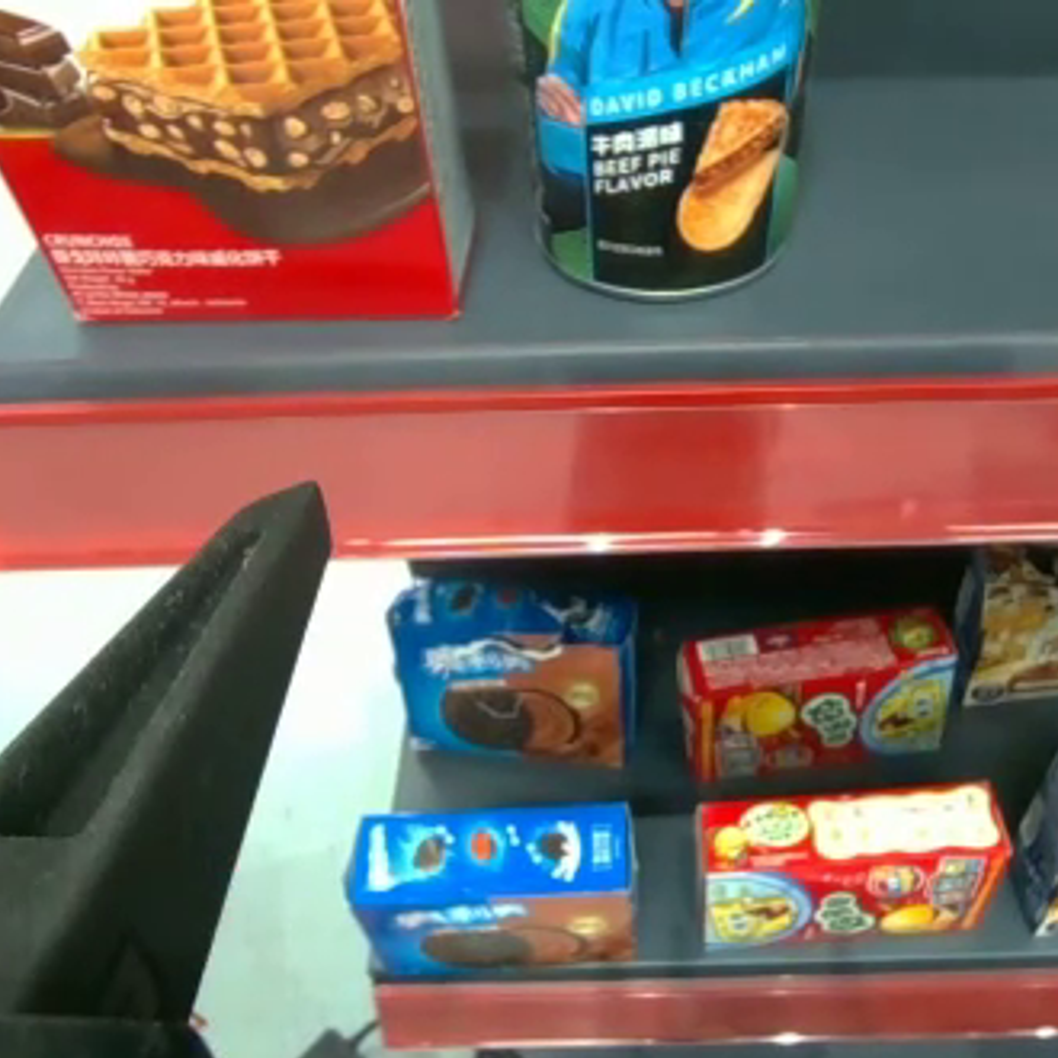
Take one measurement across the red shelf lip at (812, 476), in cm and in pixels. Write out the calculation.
Actual size ≈ 4.0 cm
Endpoints: (810, 382), (814, 543)
Size in the image = √((814 − 810)² + (543 − 382)²) = 161 px
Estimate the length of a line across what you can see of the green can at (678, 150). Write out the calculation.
Actual size ≈ 6.1 cm
Endpoints: (537, 150), (799, 150)
Size in the image = 799 − 537 = 262 px
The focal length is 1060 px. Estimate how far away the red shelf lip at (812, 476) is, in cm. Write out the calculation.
Distance = focal length × actual size / size in the image = 1060 × 4.0 / 161 = 26.3 cm
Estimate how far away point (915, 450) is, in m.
0.249
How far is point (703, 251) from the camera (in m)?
0.252
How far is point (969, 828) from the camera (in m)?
0.502
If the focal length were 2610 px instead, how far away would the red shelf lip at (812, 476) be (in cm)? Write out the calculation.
Distance = focal length × actual size / size in the image = 2610 × 4.0 / 161 = 64.8 cm
